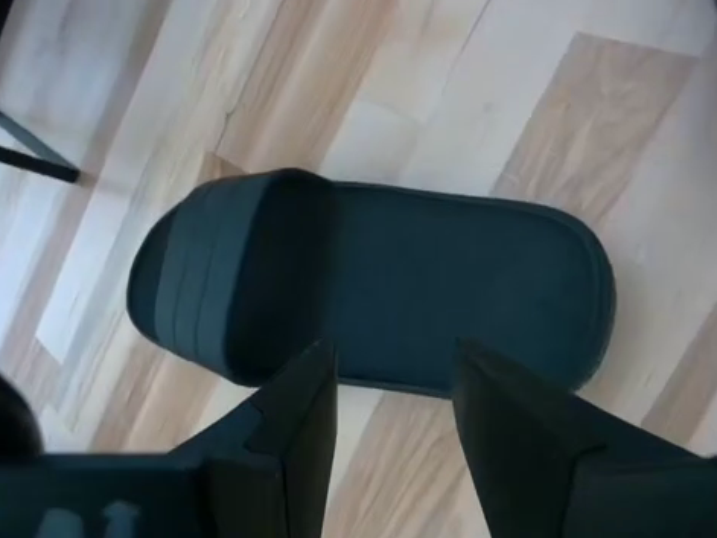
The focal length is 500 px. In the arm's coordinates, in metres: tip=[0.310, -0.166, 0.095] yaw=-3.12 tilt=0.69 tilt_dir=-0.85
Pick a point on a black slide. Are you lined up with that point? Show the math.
Black slide: at (372, 299)
Where the gripper would land if lowered straight down: (497, 357)
Offset right in the picture ≈ -0.043 m
Offset up in the picture ≈ 0.023 m
Picture right, in the arm's axes = (cos(yaw), sin(yaw)) = (cos(-3.12), sin(-3.12)) = (-1.000, -0.022)
Picture up, in the arm's axes = (-sin(yaw), cos(yaw)) = (0.022, -1.000)
Move = offset right × picture right + offset up × picture up = -0.043 × (-1.000, -0.022) + 0.023 × (0.022, -1.000) = (0.044, -0.022) m
Goal = tip + move = (0.310, -0.166) + (0.044, -0.022) = (0.354, -0.188) m
Length of the move = √(0.044² + (-0.022)²) = 0.049 m
Lined up (within 0.02 m)? 0.049 ≥ 0.02, so no
